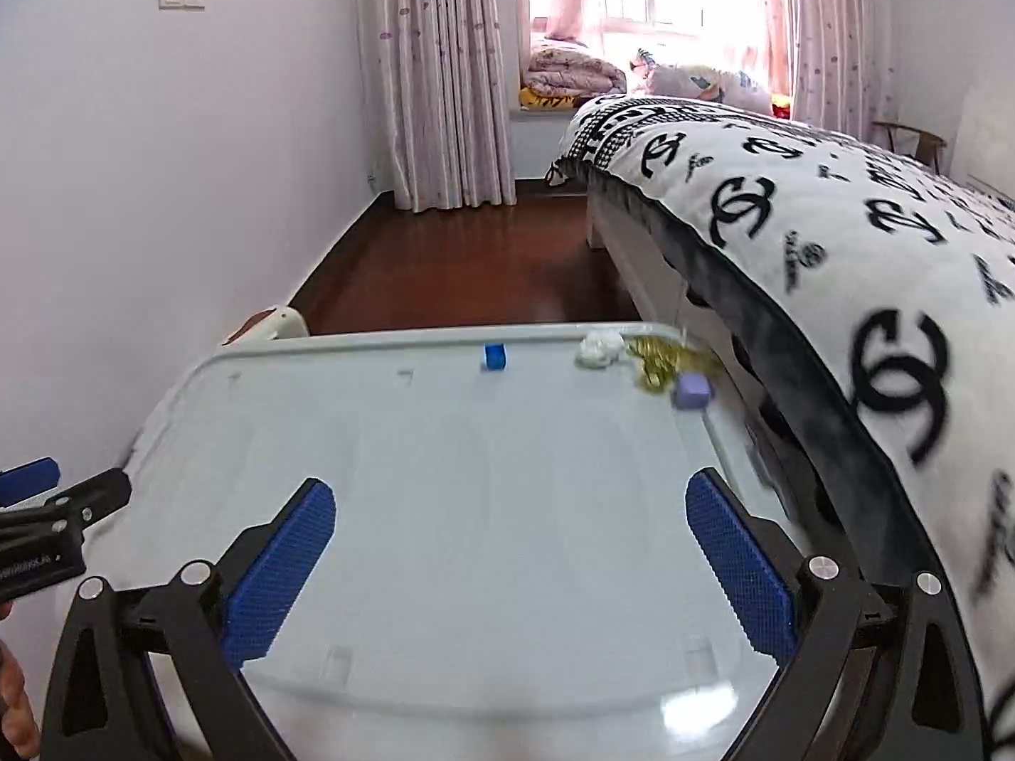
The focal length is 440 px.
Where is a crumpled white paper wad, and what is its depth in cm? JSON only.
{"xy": [601, 350], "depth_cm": 42.9}
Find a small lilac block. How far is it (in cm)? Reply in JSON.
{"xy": [693, 392], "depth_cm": 37.7}
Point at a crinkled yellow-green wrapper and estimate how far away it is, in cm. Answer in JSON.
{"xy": [658, 363], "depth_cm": 40.8}
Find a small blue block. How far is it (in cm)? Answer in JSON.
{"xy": [494, 358], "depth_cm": 44.0}
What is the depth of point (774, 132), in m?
0.604
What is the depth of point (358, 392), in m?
0.428
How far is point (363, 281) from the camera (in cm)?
151.0
